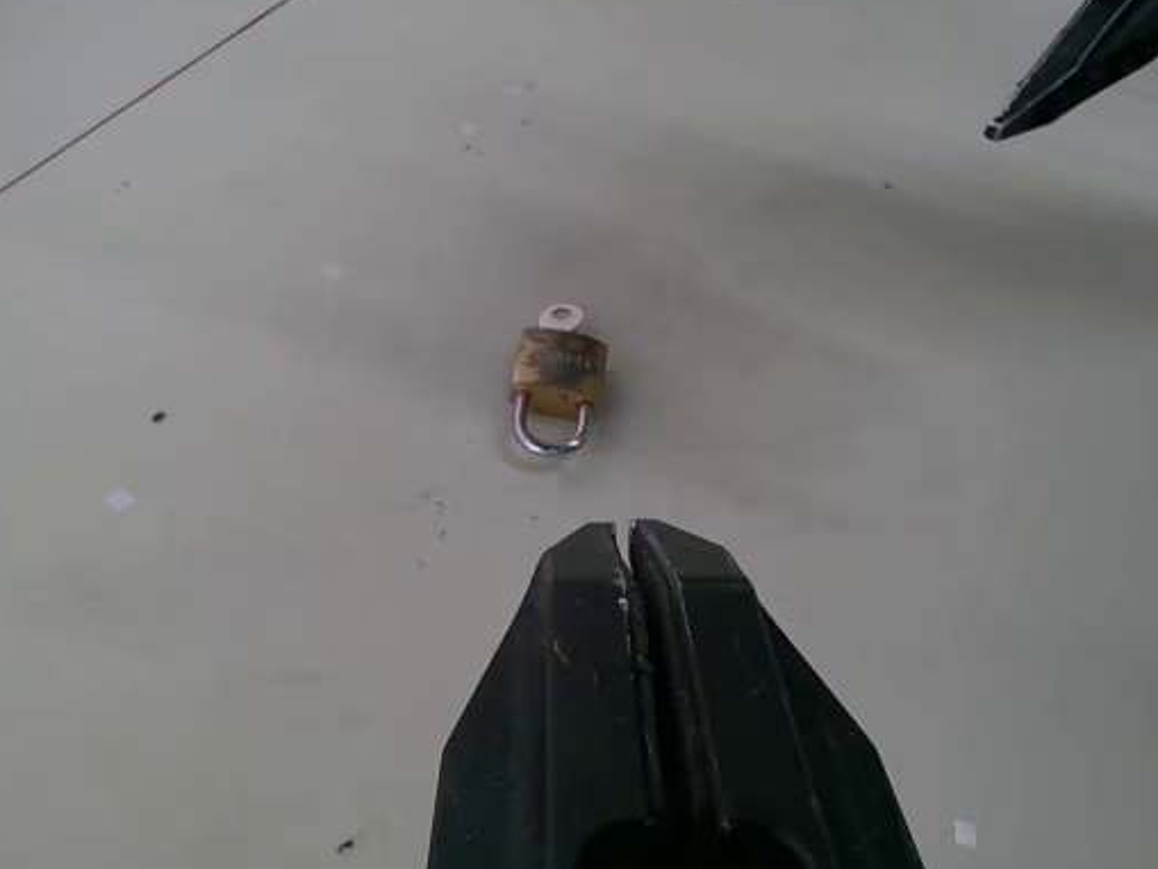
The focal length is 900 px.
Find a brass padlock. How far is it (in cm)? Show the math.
Pixel: (556, 383)
Opposite edges: (512, 375), (602, 385)
Size in pixels = √((602 − 512)² + (385 − 375)²) = 91 px
True size ≈ 2.3 cm
Distance = focal length × true size ÷ size in pixels = 900 × 2.3 ÷ 91 = 22.7 cm
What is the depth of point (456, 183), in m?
0.289
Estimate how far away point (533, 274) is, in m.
0.265
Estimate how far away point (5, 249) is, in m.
0.243
